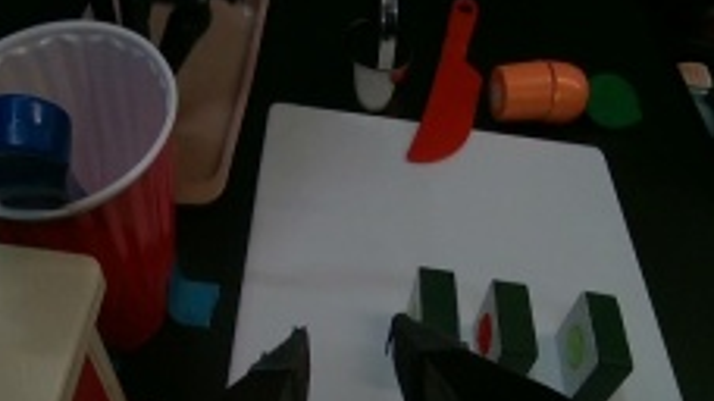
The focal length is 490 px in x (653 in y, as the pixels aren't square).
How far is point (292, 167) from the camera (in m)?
0.347
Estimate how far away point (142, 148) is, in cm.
25.9
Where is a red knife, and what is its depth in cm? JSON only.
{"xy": [443, 83], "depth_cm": 40.5}
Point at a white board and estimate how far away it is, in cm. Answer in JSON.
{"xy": [411, 208], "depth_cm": 33.8}
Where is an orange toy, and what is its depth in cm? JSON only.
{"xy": [537, 86], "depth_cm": 37.2}
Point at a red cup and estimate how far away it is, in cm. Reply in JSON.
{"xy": [123, 252], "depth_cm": 21.2}
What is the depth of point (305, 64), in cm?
40.8
